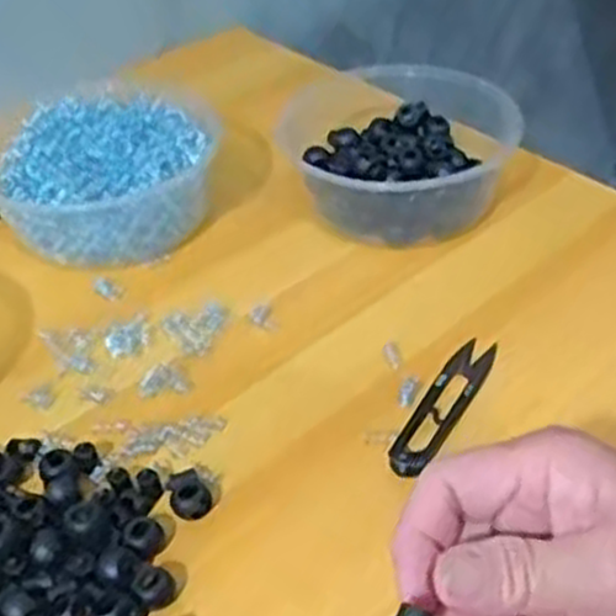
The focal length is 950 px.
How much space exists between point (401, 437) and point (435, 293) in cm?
10.5

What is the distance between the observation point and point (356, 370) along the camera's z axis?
1.567ft

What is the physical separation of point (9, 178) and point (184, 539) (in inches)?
9.72

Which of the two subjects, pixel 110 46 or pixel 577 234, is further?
pixel 110 46

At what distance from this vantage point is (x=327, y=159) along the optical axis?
1.867 ft

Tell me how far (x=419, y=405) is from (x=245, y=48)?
1.215ft

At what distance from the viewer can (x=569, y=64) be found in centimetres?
110.9

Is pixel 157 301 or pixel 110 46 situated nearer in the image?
pixel 157 301

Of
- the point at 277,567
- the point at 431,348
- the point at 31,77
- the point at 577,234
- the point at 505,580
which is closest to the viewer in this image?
the point at 505,580

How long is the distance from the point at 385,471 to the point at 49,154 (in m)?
0.271

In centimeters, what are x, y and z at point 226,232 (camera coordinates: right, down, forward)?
(-4.4, -4.1, 55.9)

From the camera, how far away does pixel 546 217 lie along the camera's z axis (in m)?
0.546

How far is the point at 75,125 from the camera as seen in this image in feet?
1.888

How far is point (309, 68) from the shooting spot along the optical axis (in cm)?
70.6

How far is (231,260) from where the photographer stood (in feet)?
1.788

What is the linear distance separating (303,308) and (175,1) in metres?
0.323

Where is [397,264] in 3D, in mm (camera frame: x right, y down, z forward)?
(50, -24, 535)

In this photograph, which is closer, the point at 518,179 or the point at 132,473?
the point at 132,473

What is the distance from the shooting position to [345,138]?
1.941 feet

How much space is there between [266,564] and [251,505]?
3.2 centimetres

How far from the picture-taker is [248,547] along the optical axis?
400 millimetres

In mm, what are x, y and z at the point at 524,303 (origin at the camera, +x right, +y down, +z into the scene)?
(115, -3, 499)

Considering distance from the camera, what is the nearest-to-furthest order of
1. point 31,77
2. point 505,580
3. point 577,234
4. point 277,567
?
point 505,580 < point 277,567 < point 577,234 < point 31,77
